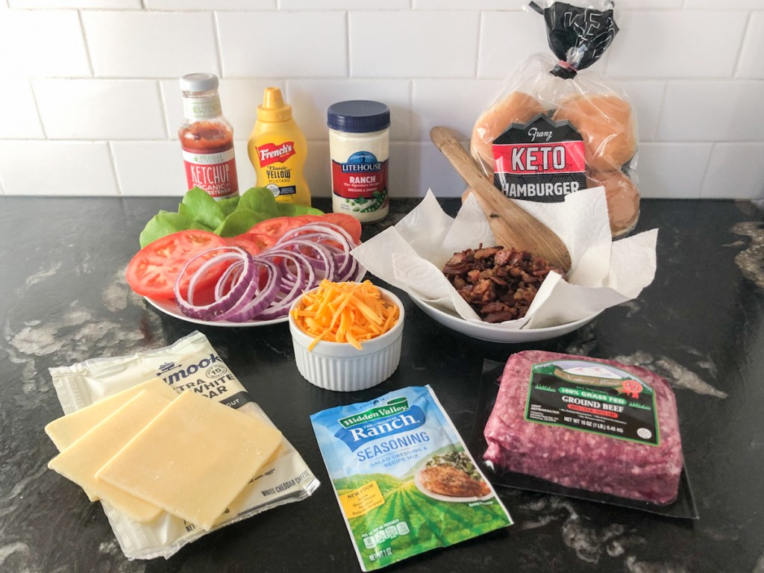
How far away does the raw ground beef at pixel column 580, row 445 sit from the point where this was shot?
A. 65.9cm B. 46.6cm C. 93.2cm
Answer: A. 65.9cm
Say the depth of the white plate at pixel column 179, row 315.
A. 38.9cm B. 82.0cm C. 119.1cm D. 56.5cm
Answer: B. 82.0cm
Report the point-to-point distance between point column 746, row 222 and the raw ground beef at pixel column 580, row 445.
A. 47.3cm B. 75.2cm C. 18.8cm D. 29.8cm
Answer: A. 47.3cm
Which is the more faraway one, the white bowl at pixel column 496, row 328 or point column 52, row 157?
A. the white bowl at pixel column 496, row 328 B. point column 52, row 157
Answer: B. point column 52, row 157
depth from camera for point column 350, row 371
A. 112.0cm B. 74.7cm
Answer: B. 74.7cm
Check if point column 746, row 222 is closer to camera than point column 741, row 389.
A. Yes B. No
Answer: B. No
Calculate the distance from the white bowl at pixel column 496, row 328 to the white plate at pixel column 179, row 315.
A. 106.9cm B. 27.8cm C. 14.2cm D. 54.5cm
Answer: B. 27.8cm
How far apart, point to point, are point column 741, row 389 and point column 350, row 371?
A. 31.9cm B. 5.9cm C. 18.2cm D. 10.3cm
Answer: A. 31.9cm
